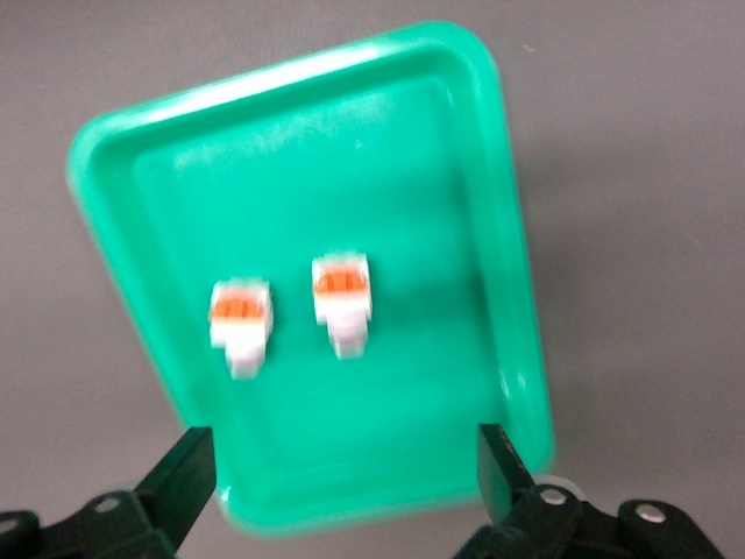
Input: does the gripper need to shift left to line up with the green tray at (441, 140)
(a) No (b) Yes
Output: a
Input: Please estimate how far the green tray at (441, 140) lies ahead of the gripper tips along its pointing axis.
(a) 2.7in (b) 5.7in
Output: b
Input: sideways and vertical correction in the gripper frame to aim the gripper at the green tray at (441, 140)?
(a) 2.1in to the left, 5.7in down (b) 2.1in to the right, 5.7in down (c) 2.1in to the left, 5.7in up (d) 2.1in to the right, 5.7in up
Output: d
